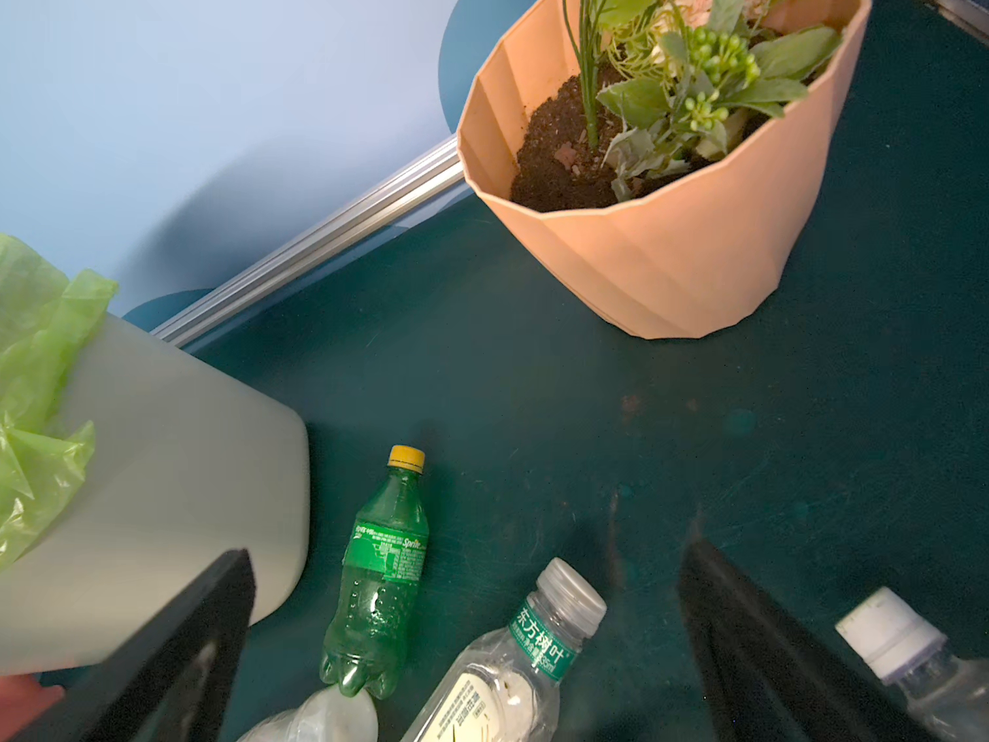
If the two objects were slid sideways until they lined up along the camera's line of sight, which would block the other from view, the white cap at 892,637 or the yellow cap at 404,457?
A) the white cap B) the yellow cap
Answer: A)
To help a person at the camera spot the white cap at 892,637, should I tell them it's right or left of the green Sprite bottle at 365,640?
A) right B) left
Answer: A)
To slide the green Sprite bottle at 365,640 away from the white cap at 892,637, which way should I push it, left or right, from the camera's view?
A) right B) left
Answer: B)
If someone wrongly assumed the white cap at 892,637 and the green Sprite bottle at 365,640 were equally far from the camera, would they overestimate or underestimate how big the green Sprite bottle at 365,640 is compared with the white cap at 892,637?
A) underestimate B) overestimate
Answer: A)
